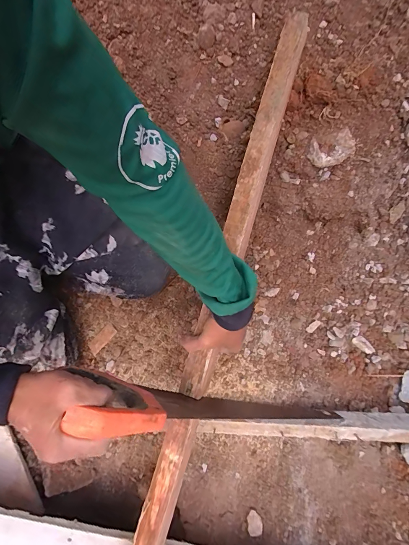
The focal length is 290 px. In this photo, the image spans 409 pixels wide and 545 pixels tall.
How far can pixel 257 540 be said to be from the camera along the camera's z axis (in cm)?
62.3

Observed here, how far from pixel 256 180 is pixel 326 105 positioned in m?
0.21

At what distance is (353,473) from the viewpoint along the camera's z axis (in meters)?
0.68

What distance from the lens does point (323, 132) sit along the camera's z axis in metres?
0.53

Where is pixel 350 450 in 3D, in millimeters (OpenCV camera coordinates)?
(302, 361, 673)

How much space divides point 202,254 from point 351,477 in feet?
2.06

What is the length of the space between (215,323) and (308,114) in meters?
0.42

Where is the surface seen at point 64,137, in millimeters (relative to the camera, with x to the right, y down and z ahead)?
(-102, -100, 201)

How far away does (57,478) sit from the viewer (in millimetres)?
645

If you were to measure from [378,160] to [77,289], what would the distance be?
0.67 metres

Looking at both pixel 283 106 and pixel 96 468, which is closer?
pixel 283 106

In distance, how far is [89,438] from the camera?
12.82 inches

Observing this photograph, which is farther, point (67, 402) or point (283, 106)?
point (283, 106)

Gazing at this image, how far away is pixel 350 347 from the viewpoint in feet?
2.29

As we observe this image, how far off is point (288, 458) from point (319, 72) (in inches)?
29.90

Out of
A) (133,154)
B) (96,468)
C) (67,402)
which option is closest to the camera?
(133,154)

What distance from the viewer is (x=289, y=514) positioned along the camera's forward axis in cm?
63.9

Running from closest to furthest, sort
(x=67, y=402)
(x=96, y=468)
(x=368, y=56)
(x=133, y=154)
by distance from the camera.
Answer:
(x=133, y=154), (x=67, y=402), (x=368, y=56), (x=96, y=468)

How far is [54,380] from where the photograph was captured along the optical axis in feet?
1.06

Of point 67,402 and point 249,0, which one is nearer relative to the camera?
point 67,402

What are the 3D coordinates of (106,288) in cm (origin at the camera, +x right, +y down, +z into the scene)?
(-17.2, 2.1, 51.8)

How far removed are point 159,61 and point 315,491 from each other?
906mm

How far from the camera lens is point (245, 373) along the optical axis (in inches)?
26.30
